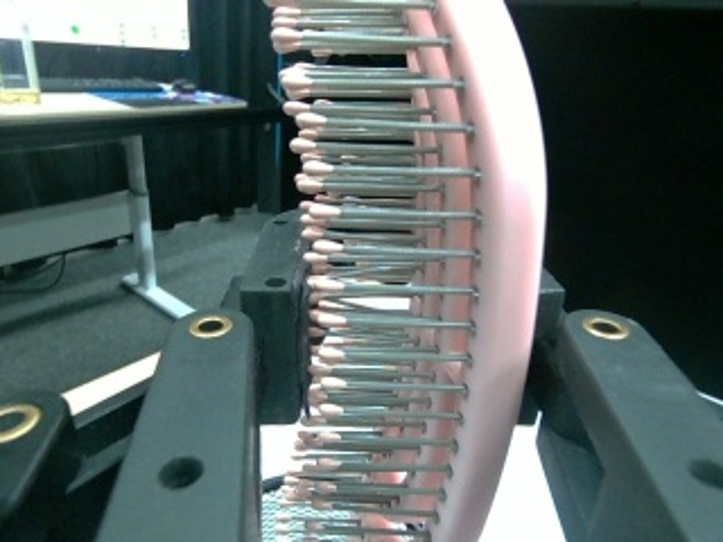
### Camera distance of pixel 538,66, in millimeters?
Close to 1039 mm.

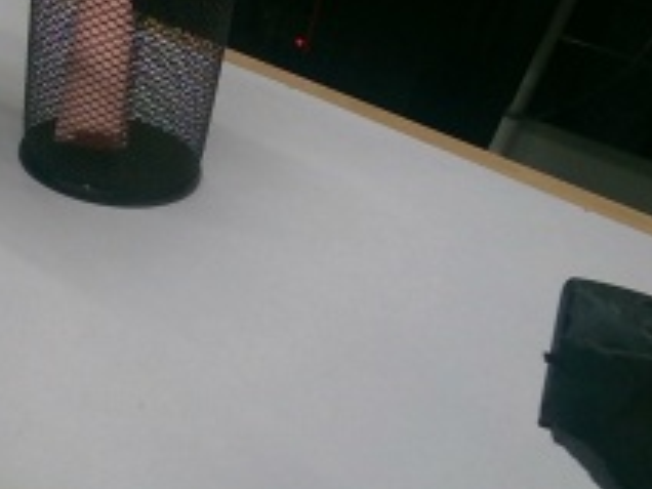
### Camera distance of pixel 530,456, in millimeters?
Close to 212 mm.

